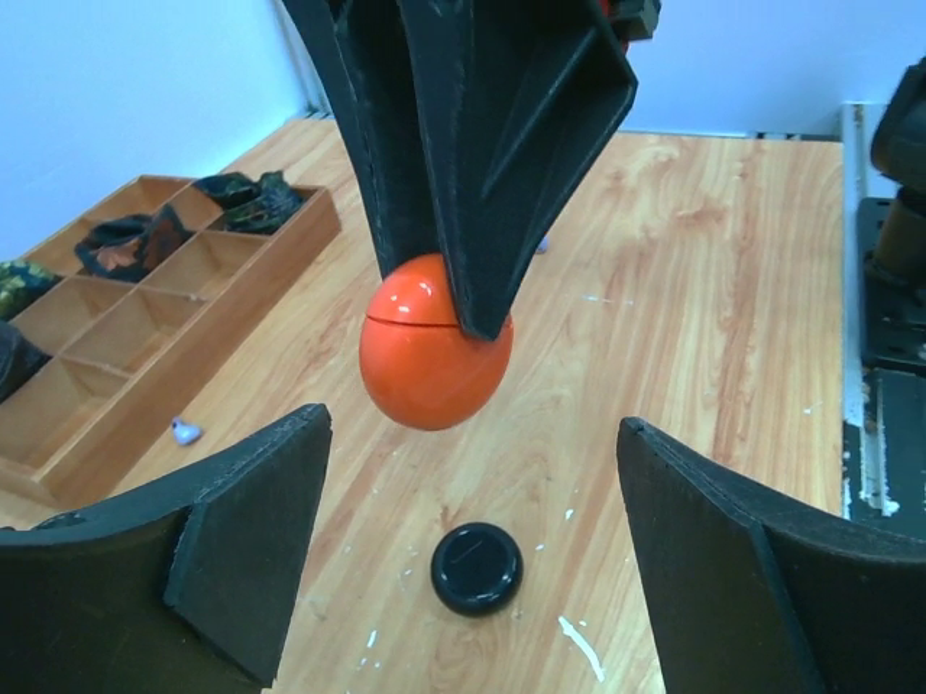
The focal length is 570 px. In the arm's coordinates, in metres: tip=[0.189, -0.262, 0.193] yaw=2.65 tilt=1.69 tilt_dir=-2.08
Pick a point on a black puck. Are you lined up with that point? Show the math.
Black puck: pixel (478, 564)
Spot straight below the gripper: (534, 660)
Error right in the picture: about -0.024 m
Error up in the picture: about 0.041 m
Picture right, in the arm's axes = (cos(yaw), sin(yaw)) = (cos(2.65), sin(2.65)) = (-0.882, 0.472)
Picture up, in the arm's axes = (-sin(yaw), cos(yaw)) = (-0.472, -0.882)
Move = error right * picture right + error up * picture up = -0.024 * (-0.882, 0.472) + 0.041 * (-0.472, -0.882) = (0.002, -0.047) m
Target = tip + move = (0.189, -0.262) + (0.002, -0.047) = (0.191, -0.309) m
Length of the move = sqrt(0.002^2 + (-0.047)^2) = 0.047 m
Lined up (within 0.02 m)? 0.047 >= 0.02, so no
